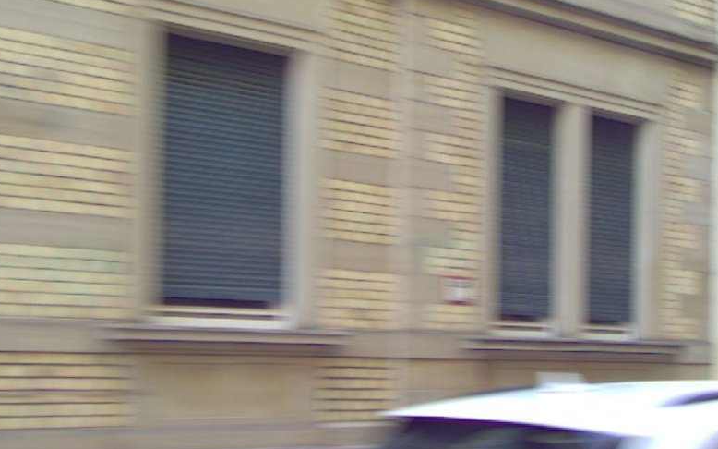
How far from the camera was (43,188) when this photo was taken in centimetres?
566

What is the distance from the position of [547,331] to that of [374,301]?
1577mm

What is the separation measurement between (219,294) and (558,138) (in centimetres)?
337

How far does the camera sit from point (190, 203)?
20.7ft

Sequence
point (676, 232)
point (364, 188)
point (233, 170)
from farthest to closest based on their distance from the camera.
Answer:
point (676, 232) > point (364, 188) > point (233, 170)

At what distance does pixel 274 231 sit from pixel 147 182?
1036 mm

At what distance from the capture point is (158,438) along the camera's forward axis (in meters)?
5.84

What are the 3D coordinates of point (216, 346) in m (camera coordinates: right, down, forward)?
(-0.98, 0.80, 6.15)

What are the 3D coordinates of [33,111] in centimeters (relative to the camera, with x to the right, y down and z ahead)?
(-202, -66, 572)

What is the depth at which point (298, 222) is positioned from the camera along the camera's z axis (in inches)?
259

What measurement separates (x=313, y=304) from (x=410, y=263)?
0.86 metres

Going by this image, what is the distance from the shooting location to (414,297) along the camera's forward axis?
699 centimetres

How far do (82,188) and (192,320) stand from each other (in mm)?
1121

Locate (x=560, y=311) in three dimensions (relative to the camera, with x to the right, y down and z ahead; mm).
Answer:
(1727, 722, 7807)

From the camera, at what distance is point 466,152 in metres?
7.37

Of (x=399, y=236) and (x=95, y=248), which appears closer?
(x=95, y=248)

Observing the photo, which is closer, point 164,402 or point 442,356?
point 164,402

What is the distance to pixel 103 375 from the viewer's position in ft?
18.8

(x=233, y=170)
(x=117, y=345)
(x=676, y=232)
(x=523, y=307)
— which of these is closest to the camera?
(x=117, y=345)

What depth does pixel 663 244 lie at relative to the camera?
8527 millimetres

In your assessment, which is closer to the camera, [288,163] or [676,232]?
[288,163]

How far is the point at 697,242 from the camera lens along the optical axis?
878cm

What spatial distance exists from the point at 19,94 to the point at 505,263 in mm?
4026
